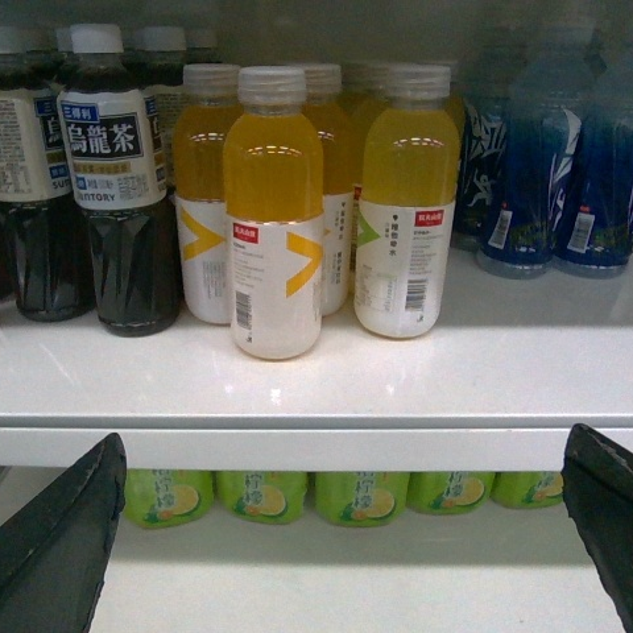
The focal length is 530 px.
1. Looking at this frame, how far are the fingertips from the yellow juice bottle at pixel (273, 145)?
9.7 inches
